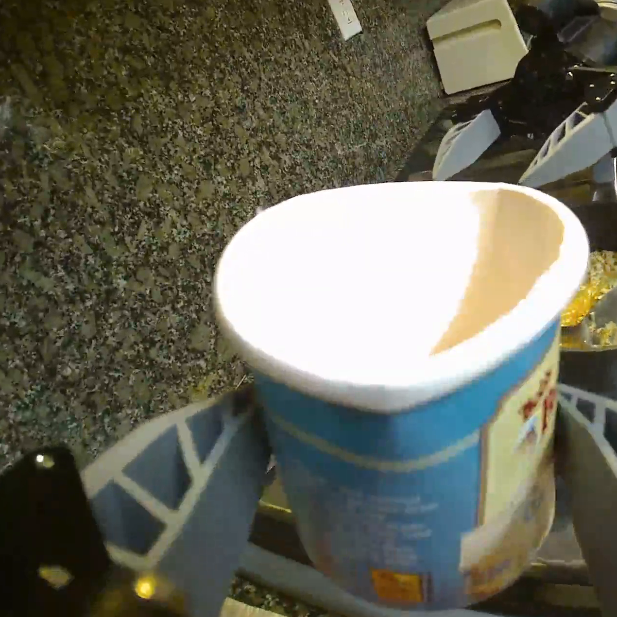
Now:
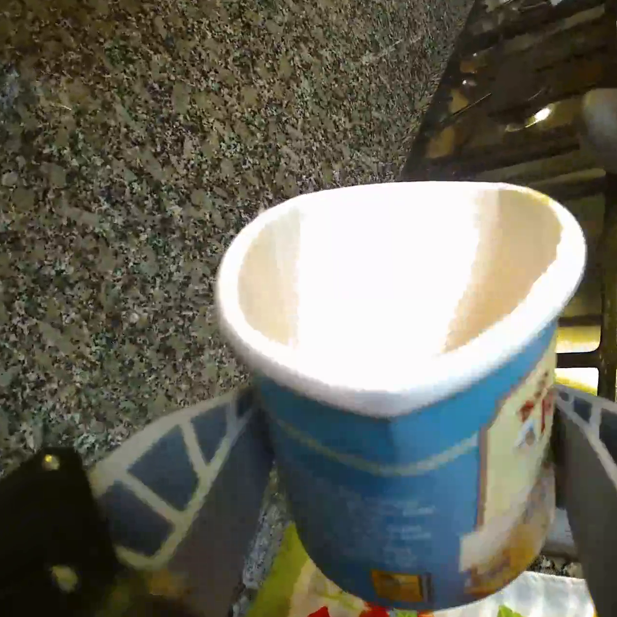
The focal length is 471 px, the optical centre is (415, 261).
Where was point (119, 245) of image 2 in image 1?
[67, 308]
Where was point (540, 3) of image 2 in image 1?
hidden
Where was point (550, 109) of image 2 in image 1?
hidden
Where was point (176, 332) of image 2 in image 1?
[101, 389]
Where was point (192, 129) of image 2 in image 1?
[149, 214]
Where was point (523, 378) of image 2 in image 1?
on the gripper
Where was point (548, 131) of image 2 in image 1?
hidden
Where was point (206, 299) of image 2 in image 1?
[132, 364]
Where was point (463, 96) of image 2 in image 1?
hidden
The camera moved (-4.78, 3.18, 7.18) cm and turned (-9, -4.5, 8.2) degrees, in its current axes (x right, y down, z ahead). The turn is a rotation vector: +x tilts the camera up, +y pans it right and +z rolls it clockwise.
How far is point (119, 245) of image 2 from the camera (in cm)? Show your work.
Same point in image 1: (67, 308)
Lens distortion: too large to triangulate
Depth by eye ~ 33.2 cm
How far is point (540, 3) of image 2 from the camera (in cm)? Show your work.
Same point in image 1: hidden, so can't triangulate
Depth by eye ~ 69.5 cm
